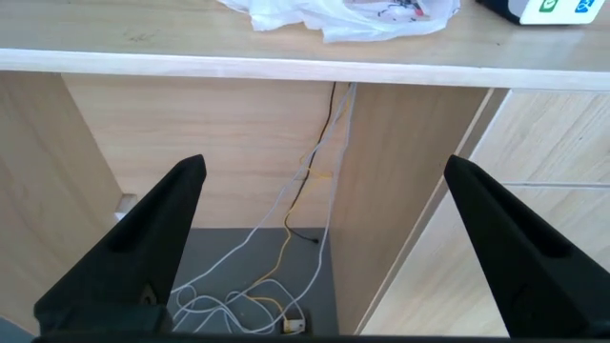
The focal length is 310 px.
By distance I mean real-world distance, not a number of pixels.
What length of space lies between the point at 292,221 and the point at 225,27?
94.4 cm

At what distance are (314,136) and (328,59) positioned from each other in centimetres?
61.8

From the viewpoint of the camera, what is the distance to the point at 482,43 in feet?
1.012

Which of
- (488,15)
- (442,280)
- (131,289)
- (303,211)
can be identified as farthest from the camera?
(303,211)

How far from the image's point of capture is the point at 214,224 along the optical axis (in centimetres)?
121.6

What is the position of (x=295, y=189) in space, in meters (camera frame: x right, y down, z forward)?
(-0.016, 0.020, 1.065)

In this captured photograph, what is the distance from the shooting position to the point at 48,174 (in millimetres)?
719

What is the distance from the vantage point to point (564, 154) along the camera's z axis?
1.246 feet

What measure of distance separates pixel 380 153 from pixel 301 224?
0.649 metres

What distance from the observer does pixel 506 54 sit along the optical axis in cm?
29.6

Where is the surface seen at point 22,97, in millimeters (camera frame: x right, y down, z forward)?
(-569, -179, 646)

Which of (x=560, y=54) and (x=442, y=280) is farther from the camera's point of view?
(x=442, y=280)

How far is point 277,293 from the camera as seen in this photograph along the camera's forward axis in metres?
1.080

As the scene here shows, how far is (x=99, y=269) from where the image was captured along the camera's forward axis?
75mm

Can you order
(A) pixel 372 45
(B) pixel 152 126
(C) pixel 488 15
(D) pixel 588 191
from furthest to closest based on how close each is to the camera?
(B) pixel 152 126 → (D) pixel 588 191 → (C) pixel 488 15 → (A) pixel 372 45

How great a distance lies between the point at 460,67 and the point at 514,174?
0.204 metres

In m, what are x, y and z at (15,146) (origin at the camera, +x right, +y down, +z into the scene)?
(-0.572, -0.078, 0.636)

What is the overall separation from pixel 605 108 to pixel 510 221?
351 millimetres

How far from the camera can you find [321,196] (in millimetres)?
1091

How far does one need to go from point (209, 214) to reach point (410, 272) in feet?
2.672

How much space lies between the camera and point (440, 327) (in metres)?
0.793

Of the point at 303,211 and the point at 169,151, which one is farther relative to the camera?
the point at 303,211
